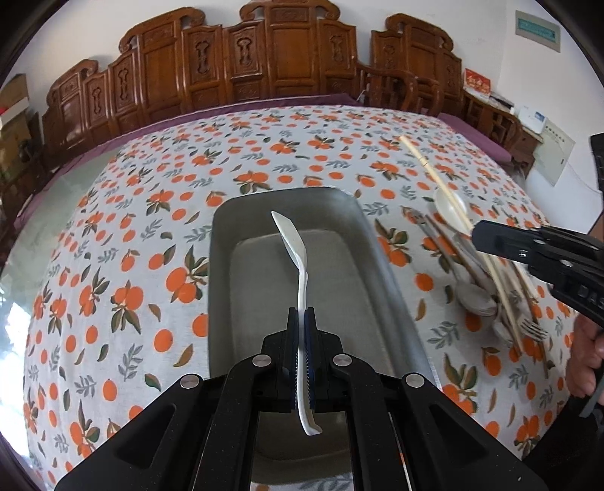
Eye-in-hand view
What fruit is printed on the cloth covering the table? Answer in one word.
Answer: Oranges
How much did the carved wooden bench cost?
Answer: I can't tell its price from the photo.
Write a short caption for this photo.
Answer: Gripper working at a dining table
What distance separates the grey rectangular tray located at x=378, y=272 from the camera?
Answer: Around 17.2 centimeters.
